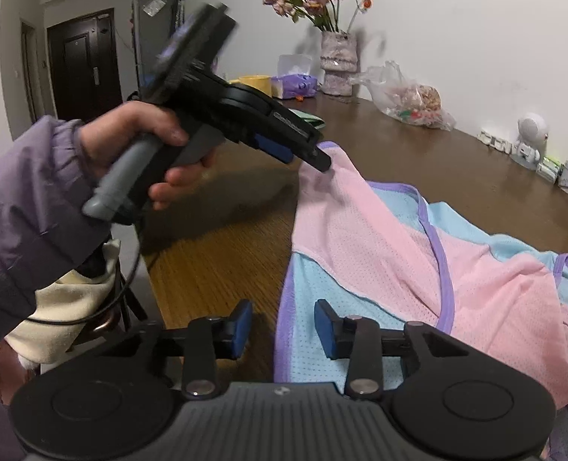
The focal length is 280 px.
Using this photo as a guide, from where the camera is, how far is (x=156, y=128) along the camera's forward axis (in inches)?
7.15

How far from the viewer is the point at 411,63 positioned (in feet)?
2.284

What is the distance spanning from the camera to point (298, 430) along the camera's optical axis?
0.042m

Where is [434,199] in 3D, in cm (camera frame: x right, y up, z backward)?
(18.2, 3.8, -30.4)

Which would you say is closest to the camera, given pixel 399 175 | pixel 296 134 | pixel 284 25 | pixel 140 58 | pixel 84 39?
pixel 296 134

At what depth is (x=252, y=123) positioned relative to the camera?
20.3cm

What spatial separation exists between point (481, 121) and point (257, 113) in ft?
2.332

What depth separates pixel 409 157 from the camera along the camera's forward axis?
0.416 m

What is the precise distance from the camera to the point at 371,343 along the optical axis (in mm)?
76

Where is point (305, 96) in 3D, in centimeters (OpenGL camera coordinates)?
(6.9, 42.7, -82.0)

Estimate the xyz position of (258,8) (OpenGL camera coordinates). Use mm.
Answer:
(-142, 1266, -1224)

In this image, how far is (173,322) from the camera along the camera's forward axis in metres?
0.170

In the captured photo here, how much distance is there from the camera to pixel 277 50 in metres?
1.243

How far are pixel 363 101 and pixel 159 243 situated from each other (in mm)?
840

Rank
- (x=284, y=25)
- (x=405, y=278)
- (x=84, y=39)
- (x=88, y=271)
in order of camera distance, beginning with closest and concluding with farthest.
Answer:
1. (x=405, y=278)
2. (x=88, y=271)
3. (x=284, y=25)
4. (x=84, y=39)

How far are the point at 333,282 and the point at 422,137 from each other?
19.05 inches

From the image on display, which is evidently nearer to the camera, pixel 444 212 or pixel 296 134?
pixel 296 134

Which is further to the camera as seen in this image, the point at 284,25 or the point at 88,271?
the point at 284,25

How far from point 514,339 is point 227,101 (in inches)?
10.47

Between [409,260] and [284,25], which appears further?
[284,25]

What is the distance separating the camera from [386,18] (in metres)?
0.684

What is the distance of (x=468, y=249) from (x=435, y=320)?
0.325 ft

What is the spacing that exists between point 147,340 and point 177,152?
0.166 meters
